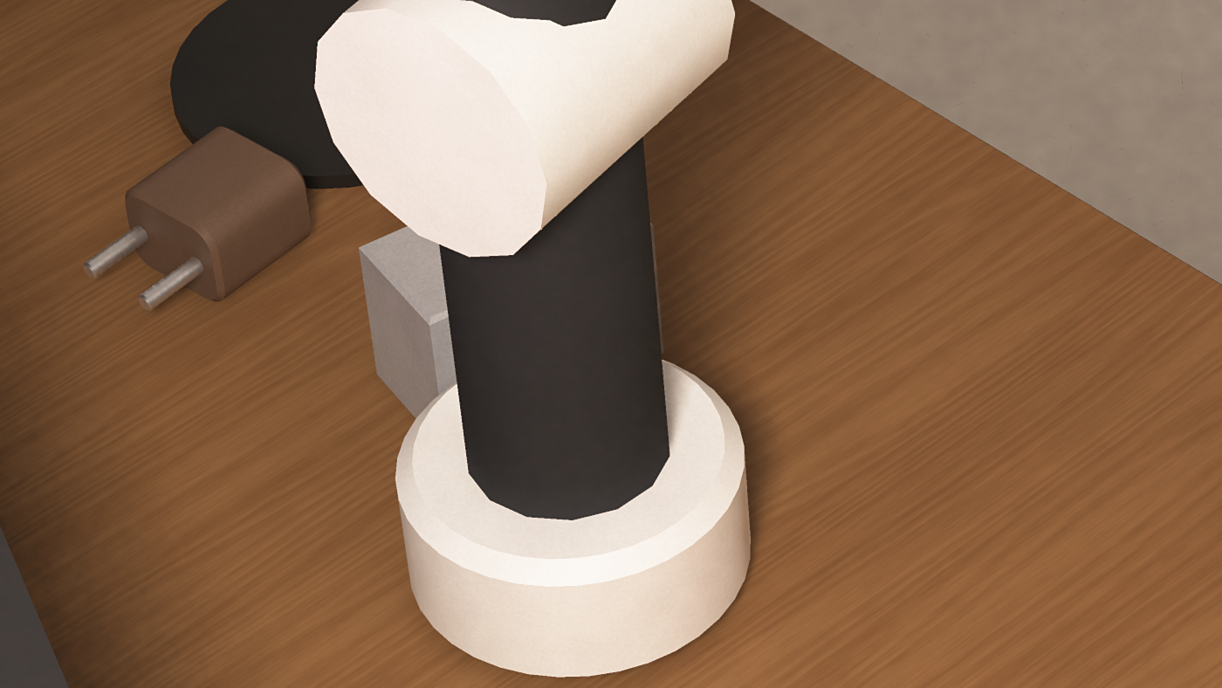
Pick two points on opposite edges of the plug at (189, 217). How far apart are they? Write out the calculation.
True size ≈ 3.4 cm
Edge pixels: (155, 171), (239, 286)
Apparent size = √((239 - 155)² + (286 - 171)²) = 142 px
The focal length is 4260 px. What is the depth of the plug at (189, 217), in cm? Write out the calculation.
Depth = focal length · true size / apparent size = 4260 · 3.4 / 142 = 102.0 cm
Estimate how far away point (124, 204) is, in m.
1.036
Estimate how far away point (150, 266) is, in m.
1.016
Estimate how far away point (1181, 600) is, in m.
0.910
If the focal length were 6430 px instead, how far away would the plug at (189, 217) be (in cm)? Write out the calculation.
Depth = focal length · true size / apparent size = 6430 · 3.4 / 142 = 154.0 cm
